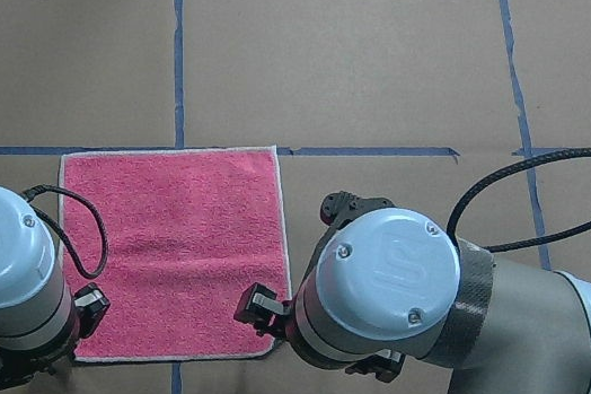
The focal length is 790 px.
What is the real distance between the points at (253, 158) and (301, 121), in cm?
7.6
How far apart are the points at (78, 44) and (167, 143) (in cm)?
17.2
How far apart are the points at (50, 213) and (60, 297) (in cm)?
30.3
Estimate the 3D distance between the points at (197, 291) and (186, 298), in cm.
1.4
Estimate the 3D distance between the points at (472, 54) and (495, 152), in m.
0.131
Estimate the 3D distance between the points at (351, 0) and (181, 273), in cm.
41.5
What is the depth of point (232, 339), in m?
0.817
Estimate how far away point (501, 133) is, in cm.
90.4
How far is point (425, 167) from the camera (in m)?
0.893
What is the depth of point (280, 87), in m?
0.929
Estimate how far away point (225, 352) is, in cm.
81.7
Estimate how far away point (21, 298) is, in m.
0.512
